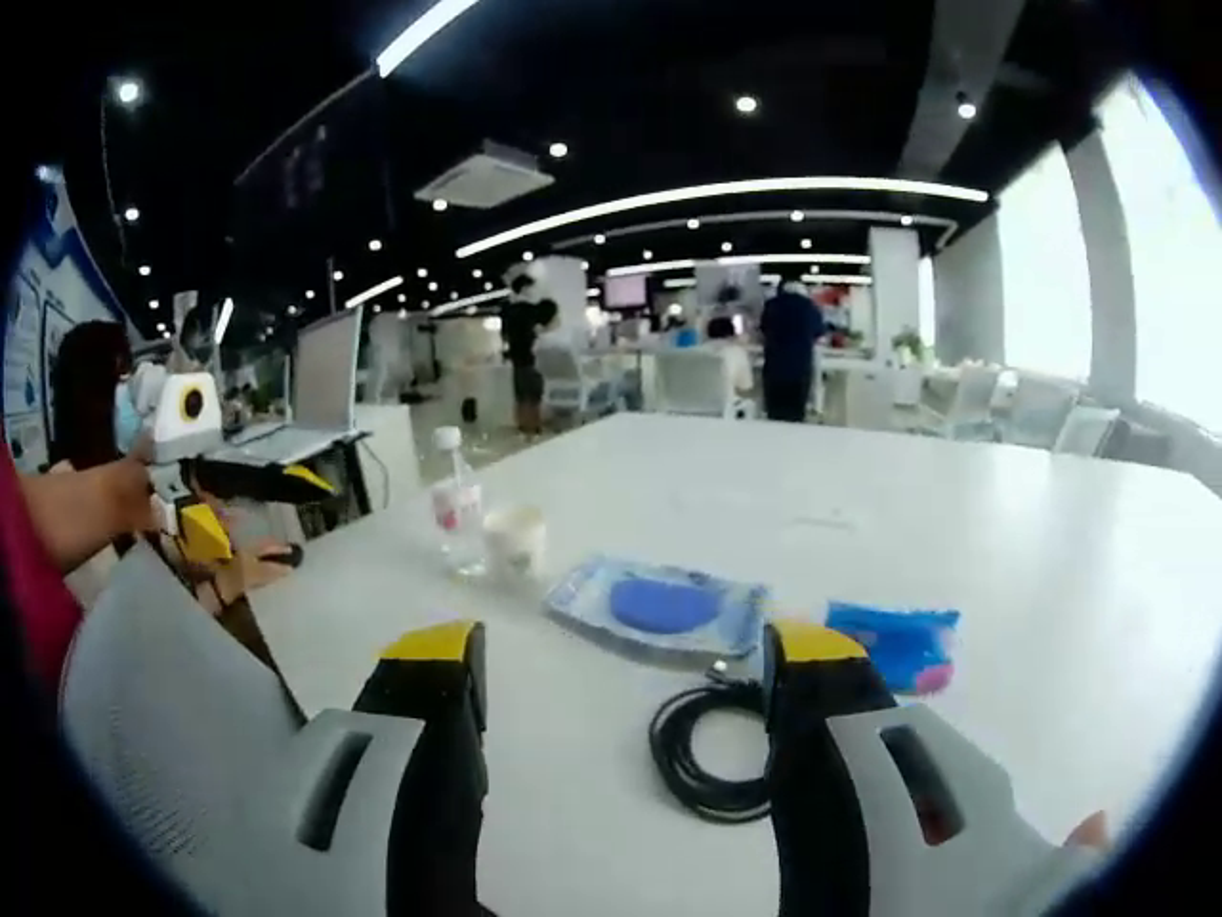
Input: From where the camera sits, is the blue packet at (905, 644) farther or closer than the small white cup?
Output: closer
Input: With the gripper camera view in mind, would the small white cup be narrower than 2.7cm? Return a boolean.
Output: false
Input: The blue packet stays put; if you carried the small white cup there, would you move it right or left across the image?
Output: right
Input: From the camera's view, to reach the laptop, which way must the small white cup travel horizontally?
Output: left
Input: If the robot picked up the laptop and set it down at the small white cup, would the object move farther from the camera or closer to the camera?
Output: closer
